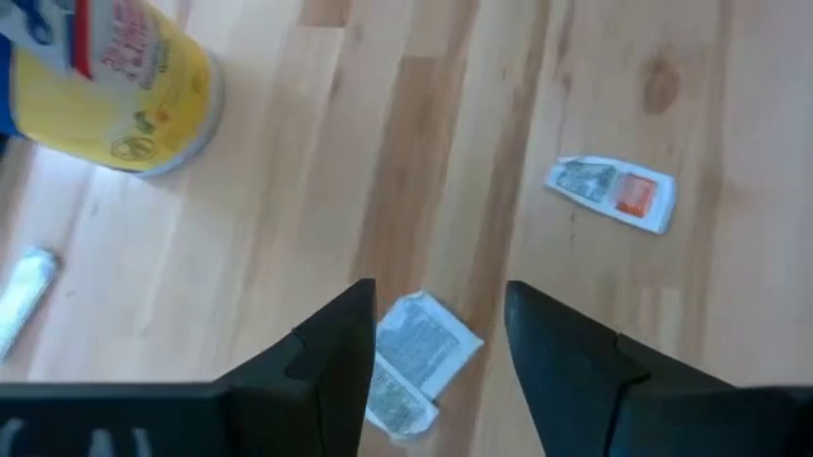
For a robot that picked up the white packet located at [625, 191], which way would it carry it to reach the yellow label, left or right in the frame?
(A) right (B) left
(B)
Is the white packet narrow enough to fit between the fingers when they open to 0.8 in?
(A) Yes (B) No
(B)
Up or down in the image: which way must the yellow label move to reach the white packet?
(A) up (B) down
(B)
